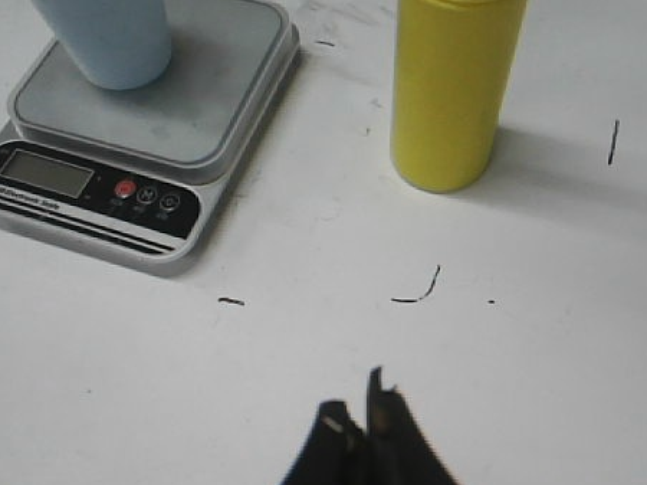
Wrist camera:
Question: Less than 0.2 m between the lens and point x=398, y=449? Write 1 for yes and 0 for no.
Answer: 1

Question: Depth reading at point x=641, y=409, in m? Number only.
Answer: 0.360

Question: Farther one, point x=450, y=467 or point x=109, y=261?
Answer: point x=109, y=261

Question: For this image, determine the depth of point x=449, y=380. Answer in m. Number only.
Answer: 0.374

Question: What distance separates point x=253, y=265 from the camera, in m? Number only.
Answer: 0.418

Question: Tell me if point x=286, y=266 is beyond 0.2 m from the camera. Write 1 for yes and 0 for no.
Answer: 1

